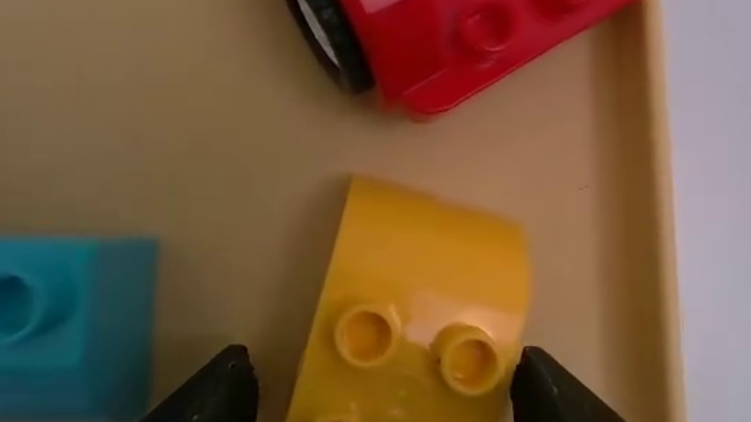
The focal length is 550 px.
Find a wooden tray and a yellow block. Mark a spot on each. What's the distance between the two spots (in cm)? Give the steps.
Wooden tray: at (120, 76), depth ≈ 10.4 cm
Yellow block: at (400, 398), depth ≈ 8.4 cm
Offset in the image plane ≈ 7.5 cm
Depth offset = 10.4 − 8.4 = 2.0 cm
Distance = √(offset in the image plane² + depth offset²) = √(7.5² + 2.0²) = 7.8 cm
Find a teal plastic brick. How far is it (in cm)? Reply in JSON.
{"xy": [35, 327], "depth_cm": 7.0}
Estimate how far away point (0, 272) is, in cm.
7.1
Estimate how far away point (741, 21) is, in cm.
11.5
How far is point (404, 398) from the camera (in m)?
0.084
